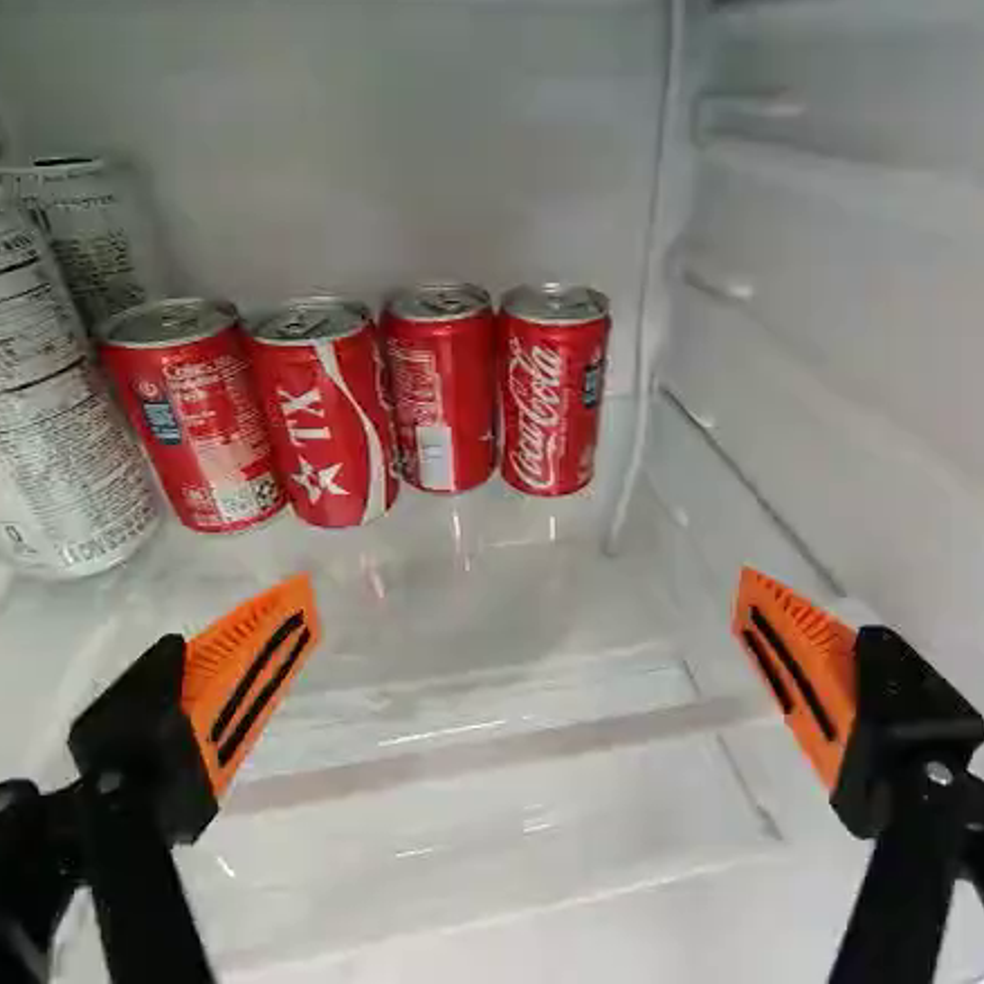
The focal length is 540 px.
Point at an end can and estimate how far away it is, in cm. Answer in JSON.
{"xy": [558, 392], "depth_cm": 26.1}
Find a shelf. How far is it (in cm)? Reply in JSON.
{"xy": [439, 693], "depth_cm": 39.1}
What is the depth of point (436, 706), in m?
0.38
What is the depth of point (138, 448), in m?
0.25
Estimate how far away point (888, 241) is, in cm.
20.4
